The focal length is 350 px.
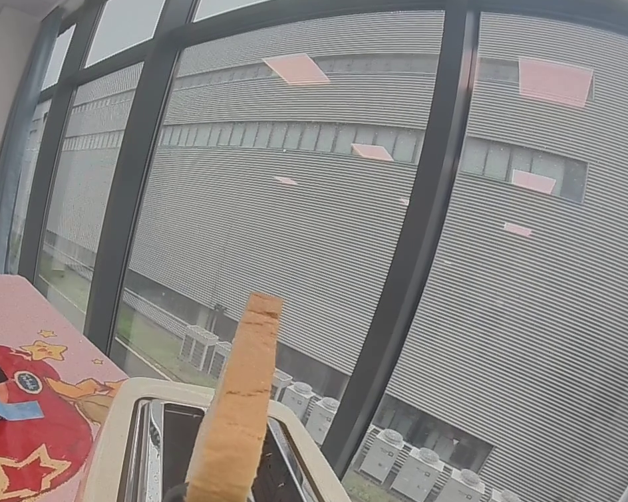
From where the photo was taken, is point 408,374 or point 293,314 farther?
point 293,314

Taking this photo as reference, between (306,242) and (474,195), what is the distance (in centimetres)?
55.4

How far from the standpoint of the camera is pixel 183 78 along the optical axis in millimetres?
1713

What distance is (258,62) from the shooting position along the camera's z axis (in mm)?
1462

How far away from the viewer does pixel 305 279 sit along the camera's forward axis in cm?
120.7

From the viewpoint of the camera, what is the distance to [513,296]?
89.6 centimetres

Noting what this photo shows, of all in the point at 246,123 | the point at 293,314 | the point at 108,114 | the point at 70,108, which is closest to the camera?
the point at 293,314

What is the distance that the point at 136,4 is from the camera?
80.92 inches

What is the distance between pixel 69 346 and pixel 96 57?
2785 millimetres

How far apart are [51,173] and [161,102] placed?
1.43 m

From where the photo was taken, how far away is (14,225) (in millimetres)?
2645

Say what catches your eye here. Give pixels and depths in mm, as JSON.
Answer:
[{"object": "cream toaster", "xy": [336, 497], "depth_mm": 153}]

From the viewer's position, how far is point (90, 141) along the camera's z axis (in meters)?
2.10

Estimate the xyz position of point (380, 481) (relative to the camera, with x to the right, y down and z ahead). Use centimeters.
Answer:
(24.1, 68.7, 93.9)

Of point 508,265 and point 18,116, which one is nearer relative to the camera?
point 508,265

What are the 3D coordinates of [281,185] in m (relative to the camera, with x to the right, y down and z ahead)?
(-0.118, -0.246, 1.318)

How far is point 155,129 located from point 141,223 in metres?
0.54

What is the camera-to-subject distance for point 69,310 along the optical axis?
197.7 cm
